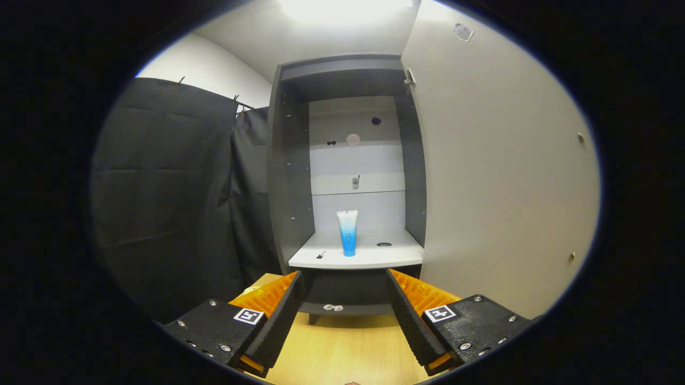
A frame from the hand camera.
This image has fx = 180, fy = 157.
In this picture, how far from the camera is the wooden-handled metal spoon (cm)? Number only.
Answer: not in this picture
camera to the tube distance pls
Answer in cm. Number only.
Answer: 41.8
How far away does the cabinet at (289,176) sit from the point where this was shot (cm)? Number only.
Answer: 44.7
